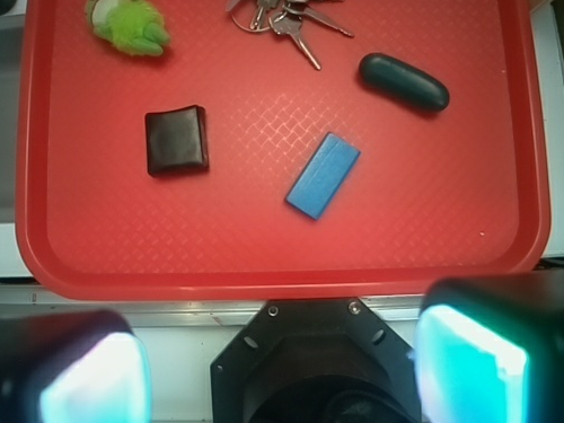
Find the tray. Give the pixel, then the depth in meters.
<260, 253>, 0.291 metres

Measure the straight-line distance from pixel <201, 69> to pixel <15, 32>. Answer in meters.
0.184 metres.

